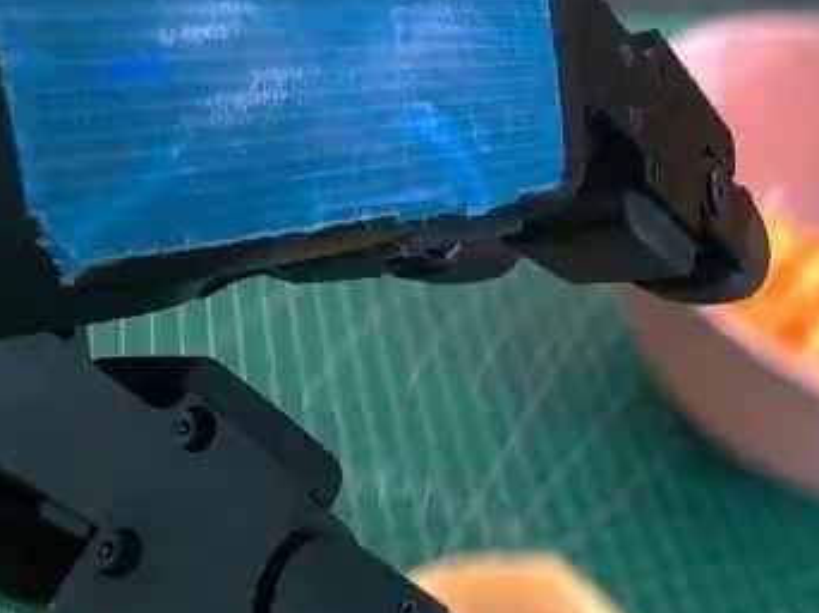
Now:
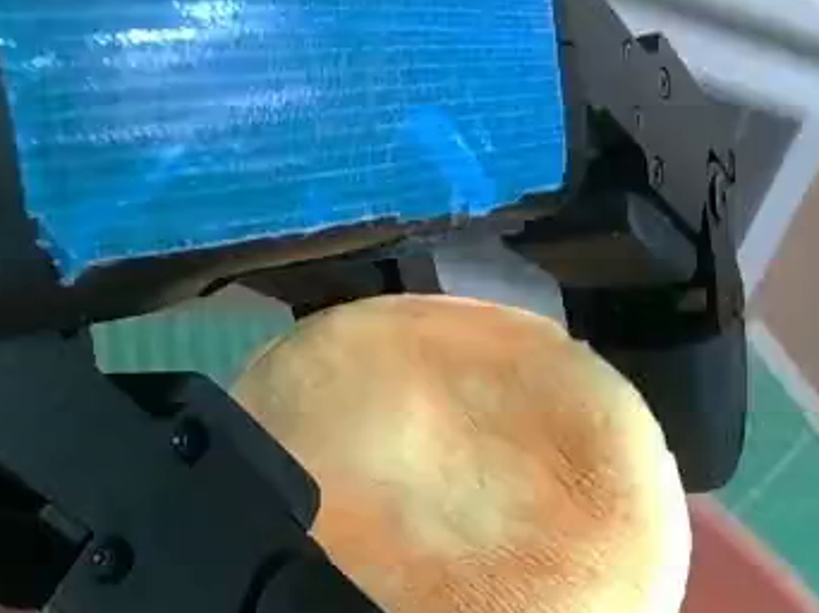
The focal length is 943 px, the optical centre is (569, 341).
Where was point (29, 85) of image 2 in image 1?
on the gripper
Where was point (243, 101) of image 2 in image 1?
on the gripper
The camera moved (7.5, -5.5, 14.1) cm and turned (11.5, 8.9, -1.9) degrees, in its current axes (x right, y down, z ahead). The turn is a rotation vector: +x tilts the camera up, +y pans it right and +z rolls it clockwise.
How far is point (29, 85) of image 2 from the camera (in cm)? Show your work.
In image 1: it moves with the camera, so can't triangulate
Depth by eye ~ 5.3 cm
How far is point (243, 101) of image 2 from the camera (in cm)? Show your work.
In image 1: it moves with the camera, so can't triangulate
Depth by eye ~ 6.2 cm
